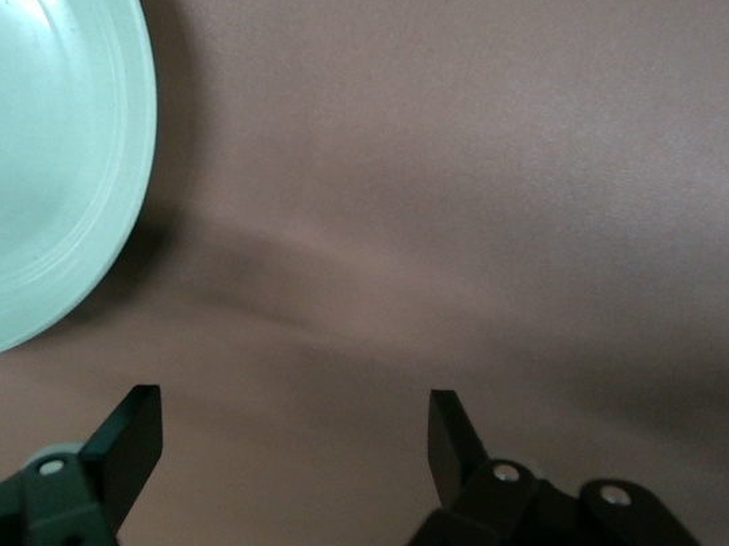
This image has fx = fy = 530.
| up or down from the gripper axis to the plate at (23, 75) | up |
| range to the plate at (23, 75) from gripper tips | 0.152 meters |
